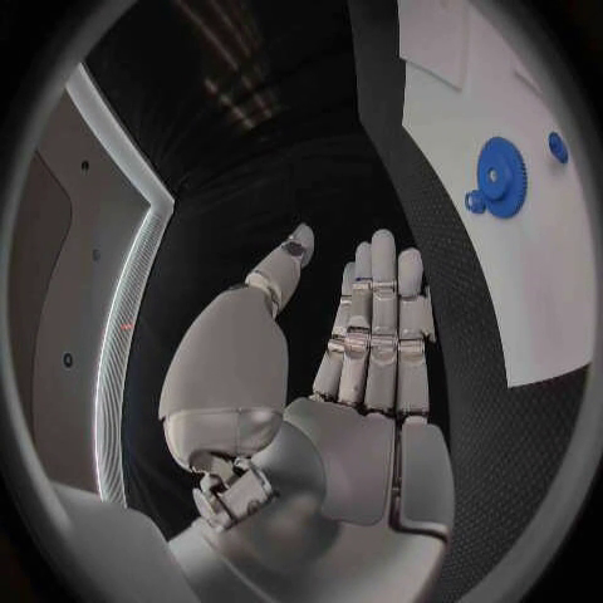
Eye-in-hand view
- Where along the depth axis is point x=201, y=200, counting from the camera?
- Approximately 127.8 cm.
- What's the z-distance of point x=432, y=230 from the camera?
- Approximately 22.8 cm.
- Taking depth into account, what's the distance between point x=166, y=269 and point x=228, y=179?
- Approximately 82.3 cm.
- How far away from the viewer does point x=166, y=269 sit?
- Approximately 119.9 cm.
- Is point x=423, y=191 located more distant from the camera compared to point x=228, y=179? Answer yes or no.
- No.
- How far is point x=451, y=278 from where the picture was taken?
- Approximately 19.6 cm.
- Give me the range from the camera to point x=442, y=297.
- Approximately 22.6 cm.
